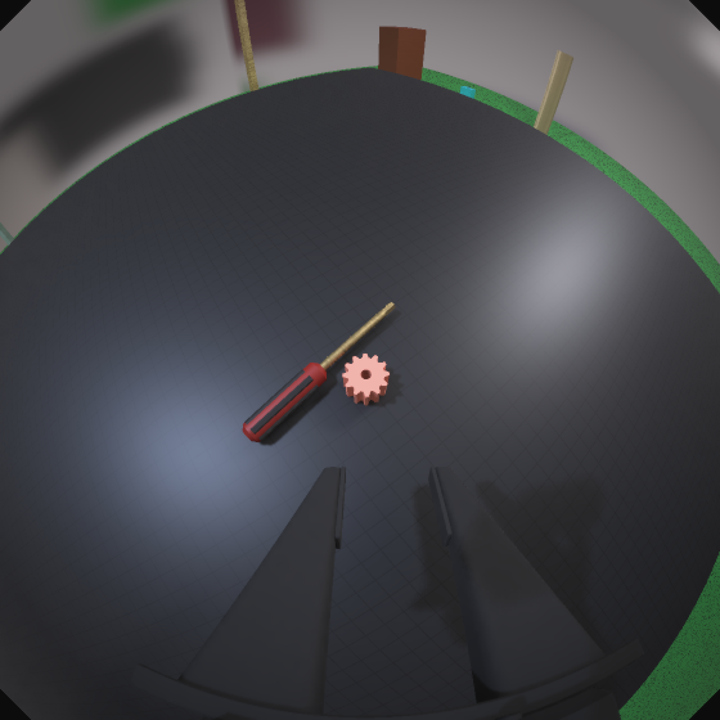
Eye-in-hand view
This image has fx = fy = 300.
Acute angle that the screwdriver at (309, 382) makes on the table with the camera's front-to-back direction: 44°
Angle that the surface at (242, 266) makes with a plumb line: 90°
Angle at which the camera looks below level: 65°
